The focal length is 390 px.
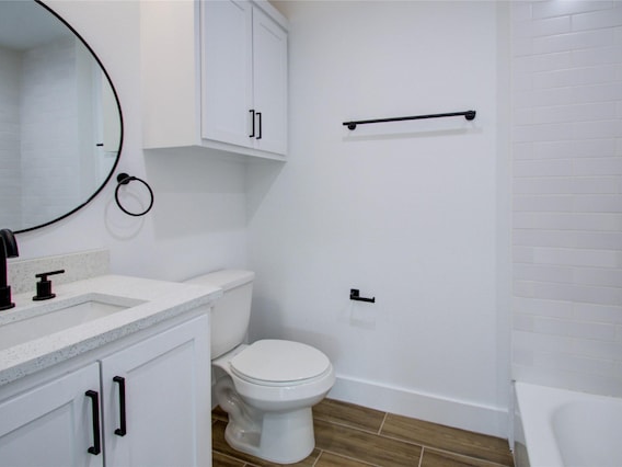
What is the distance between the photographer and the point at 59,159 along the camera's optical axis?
132 centimetres

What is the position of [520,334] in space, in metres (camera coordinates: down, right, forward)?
(0.46, 0.96, 1.80)

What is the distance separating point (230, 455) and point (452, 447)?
41.3 inches

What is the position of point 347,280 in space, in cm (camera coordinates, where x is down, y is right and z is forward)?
(27, 21, 223)

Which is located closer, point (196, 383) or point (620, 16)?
point (196, 383)

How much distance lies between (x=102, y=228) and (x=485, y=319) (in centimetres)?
181

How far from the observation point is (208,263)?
6.89 ft

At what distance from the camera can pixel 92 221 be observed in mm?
1453

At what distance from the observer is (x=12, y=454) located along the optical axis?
0.72 meters

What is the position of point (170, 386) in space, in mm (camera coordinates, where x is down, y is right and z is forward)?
(442, -407, 1101)

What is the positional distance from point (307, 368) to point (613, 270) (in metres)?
1.35

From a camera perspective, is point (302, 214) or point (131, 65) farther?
point (302, 214)

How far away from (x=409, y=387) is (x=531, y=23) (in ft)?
6.04

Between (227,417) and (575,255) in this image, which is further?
(227,417)

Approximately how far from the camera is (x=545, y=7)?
1.68 metres

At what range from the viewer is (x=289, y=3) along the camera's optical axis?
7.47 ft

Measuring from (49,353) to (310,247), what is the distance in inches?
64.9

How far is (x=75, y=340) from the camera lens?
82 cm

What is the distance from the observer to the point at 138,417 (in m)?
1.00

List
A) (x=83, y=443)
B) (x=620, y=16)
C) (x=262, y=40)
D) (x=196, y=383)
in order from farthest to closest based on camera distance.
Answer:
1. (x=262, y=40)
2. (x=620, y=16)
3. (x=196, y=383)
4. (x=83, y=443)

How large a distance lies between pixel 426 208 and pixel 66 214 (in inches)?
63.9

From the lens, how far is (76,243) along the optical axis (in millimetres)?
1389

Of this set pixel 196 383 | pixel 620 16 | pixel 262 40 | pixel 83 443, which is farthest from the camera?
pixel 262 40
